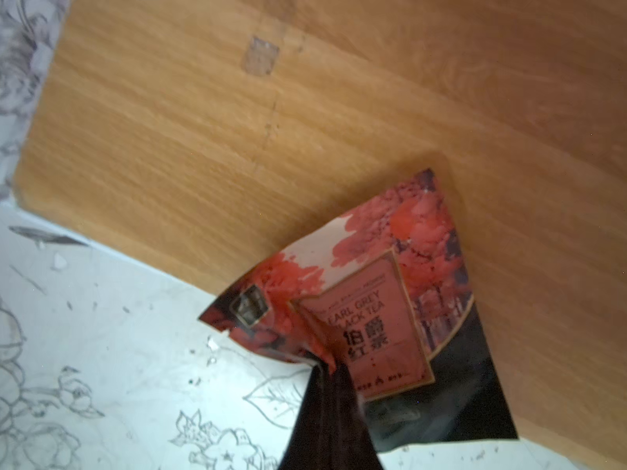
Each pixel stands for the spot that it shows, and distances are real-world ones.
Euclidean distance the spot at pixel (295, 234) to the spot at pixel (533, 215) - 8.9 centimeters
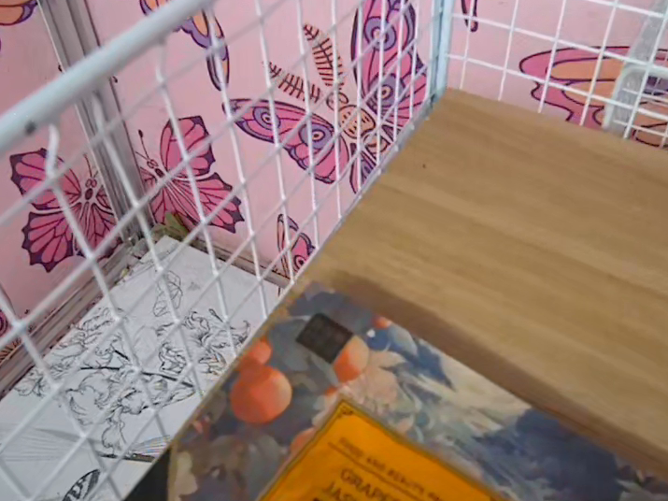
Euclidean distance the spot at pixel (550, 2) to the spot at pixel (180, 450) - 39.6 centimeters
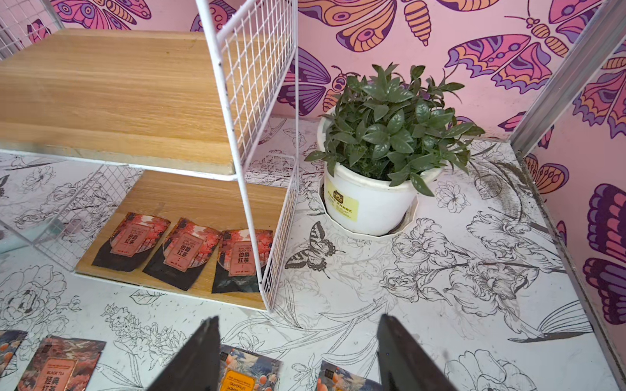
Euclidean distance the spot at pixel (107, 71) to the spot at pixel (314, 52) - 38.0 centimeters
